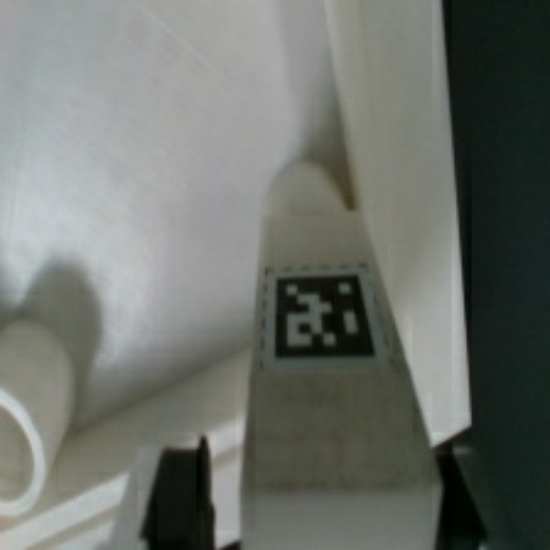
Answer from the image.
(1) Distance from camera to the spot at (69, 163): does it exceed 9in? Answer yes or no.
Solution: no
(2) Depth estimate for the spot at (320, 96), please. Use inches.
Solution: about 5.2in
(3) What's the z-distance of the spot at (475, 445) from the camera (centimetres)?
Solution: about 17.2cm
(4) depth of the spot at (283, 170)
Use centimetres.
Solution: about 13.8cm
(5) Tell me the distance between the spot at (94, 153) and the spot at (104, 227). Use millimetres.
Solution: about 16mm
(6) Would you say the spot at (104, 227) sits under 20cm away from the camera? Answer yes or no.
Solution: yes
